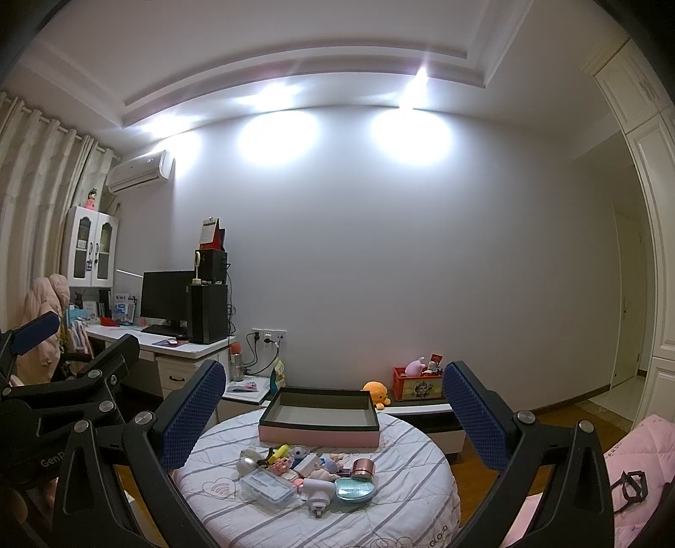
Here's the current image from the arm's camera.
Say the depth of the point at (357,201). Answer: 1.71 m.
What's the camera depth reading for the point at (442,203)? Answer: 1.67 m.
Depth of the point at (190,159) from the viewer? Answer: 1.83 m.
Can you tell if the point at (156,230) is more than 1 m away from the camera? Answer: Yes.
